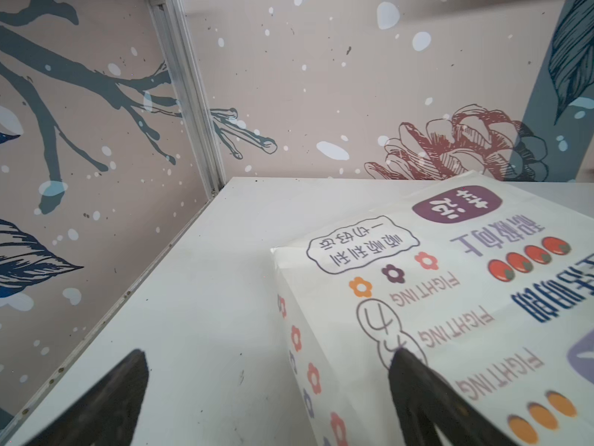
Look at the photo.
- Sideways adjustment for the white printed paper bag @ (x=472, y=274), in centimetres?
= 12.4 right
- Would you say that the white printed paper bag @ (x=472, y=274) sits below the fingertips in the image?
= no
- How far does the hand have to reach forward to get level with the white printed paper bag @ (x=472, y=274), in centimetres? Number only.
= 5.7
